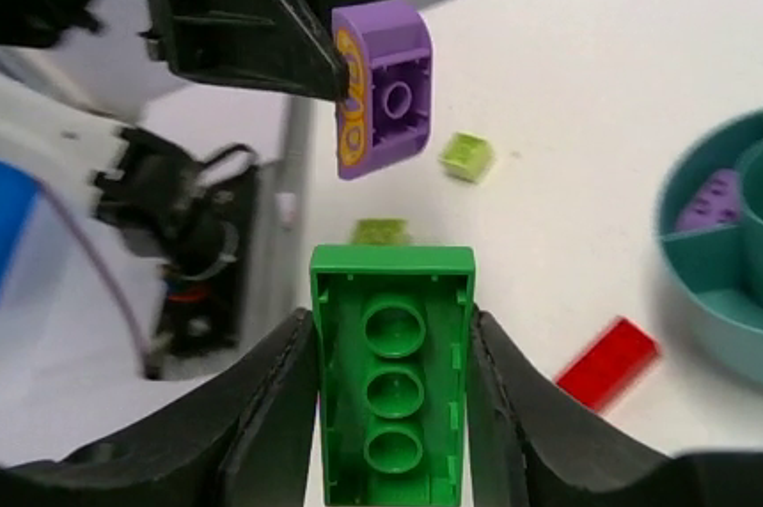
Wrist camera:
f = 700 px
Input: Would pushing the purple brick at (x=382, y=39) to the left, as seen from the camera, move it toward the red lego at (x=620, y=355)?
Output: No.
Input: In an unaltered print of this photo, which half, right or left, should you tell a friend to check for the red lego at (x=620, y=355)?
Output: Right.
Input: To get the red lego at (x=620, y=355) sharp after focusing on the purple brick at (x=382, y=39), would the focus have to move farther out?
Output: Yes.
